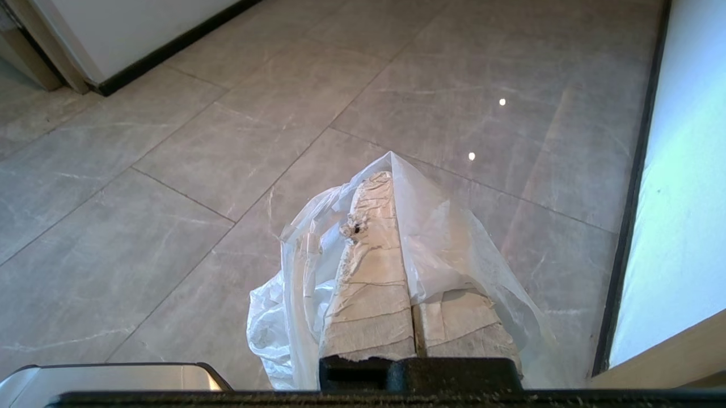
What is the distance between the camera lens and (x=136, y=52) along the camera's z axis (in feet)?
4.282

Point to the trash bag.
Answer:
[460,249]

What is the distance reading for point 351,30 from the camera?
1.486 metres

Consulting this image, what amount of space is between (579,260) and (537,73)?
74.8 centimetres

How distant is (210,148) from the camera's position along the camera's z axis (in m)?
1.081

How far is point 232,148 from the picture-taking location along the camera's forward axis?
3.537ft

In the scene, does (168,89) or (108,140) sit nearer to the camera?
(108,140)

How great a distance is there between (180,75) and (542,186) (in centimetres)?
127.5

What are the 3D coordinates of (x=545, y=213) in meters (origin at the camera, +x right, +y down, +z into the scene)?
(0.449, 0.020, 0.898)

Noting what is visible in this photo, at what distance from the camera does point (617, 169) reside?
0.983 m

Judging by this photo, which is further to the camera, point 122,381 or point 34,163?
point 34,163

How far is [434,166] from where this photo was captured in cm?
100.8

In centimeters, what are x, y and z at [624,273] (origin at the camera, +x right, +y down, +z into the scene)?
(55.4, 14.5, 77.1)

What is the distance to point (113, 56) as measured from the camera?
48.91 inches

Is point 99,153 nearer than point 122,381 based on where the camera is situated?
No

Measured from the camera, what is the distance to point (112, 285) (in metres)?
0.811

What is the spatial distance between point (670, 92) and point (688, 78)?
12.0 centimetres

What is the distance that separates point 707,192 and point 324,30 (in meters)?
1.361
